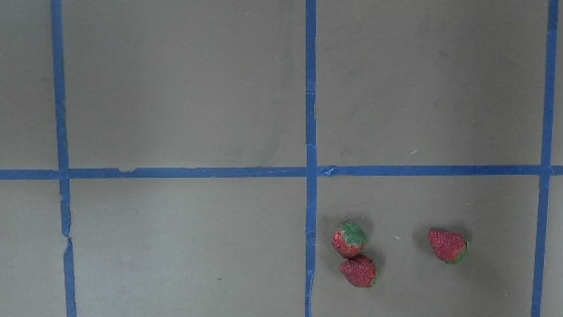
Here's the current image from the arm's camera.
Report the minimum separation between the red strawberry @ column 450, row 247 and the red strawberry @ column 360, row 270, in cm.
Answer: 6.0 cm
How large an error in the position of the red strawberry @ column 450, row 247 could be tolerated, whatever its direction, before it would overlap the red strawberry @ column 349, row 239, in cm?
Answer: 6.8 cm
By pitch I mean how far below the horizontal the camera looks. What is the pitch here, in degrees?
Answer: 87 degrees
